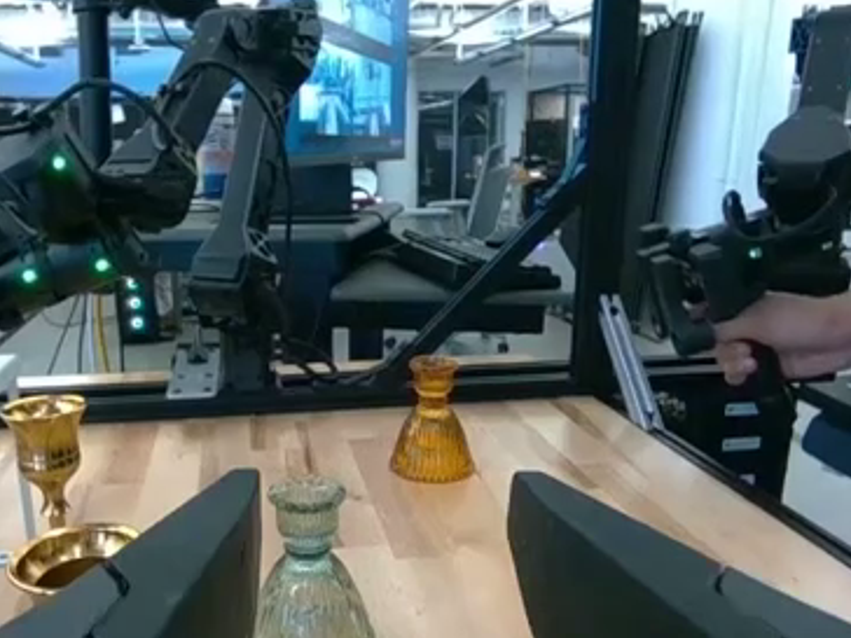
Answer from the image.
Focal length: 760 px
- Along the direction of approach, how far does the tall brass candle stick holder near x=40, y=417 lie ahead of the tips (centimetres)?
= 21.7
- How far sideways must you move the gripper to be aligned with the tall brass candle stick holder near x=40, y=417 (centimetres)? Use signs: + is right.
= -13.7
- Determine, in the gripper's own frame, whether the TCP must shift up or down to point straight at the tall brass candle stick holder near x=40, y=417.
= down
